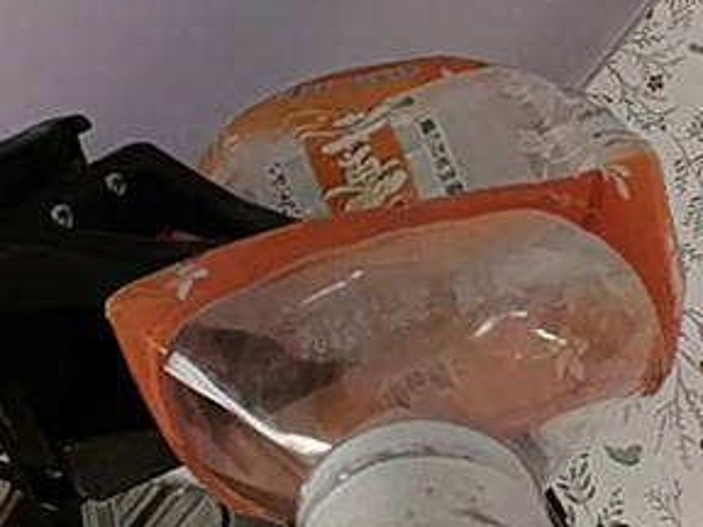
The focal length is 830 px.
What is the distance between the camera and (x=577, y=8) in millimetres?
612

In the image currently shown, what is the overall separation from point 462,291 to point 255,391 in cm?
3.5

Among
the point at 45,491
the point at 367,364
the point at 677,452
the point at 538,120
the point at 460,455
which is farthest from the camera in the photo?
the point at 677,452

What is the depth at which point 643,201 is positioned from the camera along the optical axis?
134 mm

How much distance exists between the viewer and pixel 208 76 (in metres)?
0.566

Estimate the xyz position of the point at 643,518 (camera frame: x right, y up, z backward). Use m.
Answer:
(0.165, -0.153, -0.451)

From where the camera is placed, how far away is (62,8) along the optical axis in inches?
19.92

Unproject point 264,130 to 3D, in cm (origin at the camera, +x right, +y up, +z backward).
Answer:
(-2.3, 3.5, -22.1)

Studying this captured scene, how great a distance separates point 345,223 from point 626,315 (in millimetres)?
48

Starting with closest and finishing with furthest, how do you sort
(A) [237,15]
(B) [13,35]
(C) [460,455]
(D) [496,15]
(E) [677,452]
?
(C) [460,455], (E) [677,452], (B) [13,35], (A) [237,15], (D) [496,15]

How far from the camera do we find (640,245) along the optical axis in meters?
0.132

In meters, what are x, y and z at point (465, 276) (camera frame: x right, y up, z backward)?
(0.017, -0.002, -0.125)

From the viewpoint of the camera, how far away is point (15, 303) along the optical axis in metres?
0.185

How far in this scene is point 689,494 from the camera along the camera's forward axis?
1.423 feet

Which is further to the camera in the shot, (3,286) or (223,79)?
(223,79)

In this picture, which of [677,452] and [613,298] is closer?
[613,298]

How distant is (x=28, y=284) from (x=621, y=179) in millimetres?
131

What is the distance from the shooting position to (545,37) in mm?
619

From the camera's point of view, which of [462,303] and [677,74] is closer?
[462,303]

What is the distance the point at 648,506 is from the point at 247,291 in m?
0.394

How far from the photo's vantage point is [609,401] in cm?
12.8

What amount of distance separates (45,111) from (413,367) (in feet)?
1.617

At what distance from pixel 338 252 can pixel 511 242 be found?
1.08 inches
